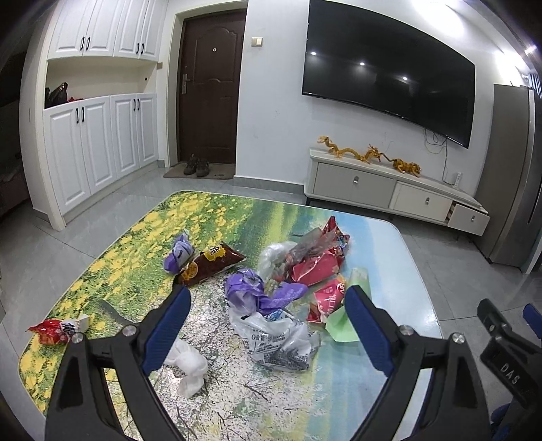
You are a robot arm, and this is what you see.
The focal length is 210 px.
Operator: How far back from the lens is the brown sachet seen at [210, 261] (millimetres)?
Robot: 273 mm
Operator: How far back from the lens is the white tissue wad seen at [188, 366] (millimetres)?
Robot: 148 mm
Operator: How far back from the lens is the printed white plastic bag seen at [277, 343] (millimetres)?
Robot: 179 mm
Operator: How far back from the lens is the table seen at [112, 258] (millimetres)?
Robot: 289 mm
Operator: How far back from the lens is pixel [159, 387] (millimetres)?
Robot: 143 mm
